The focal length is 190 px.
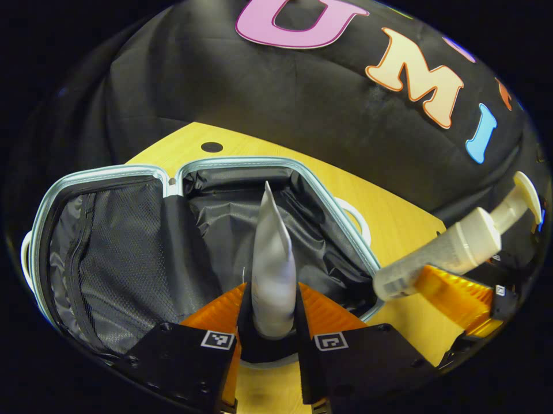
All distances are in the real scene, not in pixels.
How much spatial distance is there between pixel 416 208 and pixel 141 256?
0.818 metres

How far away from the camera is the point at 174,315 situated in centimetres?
12.6

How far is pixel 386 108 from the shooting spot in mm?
363

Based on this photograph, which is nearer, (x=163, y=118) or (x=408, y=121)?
(x=408, y=121)

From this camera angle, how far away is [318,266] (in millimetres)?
261

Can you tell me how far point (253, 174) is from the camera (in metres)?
0.304

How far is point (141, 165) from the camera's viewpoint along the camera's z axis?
218 millimetres

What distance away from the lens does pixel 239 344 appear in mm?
62

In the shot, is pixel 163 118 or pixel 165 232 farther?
pixel 163 118

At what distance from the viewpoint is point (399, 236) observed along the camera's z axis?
40.8 centimetres

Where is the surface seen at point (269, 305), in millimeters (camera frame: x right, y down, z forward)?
(-5, 71, 102)

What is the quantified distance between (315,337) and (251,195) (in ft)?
0.892

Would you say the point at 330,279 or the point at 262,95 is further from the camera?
the point at 262,95

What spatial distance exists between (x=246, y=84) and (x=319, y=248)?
47.9 centimetres

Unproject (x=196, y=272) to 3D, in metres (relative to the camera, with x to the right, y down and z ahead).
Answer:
(-0.079, 0.074, 0.160)

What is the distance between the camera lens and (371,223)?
15.95 inches

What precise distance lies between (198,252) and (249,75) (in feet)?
1.572
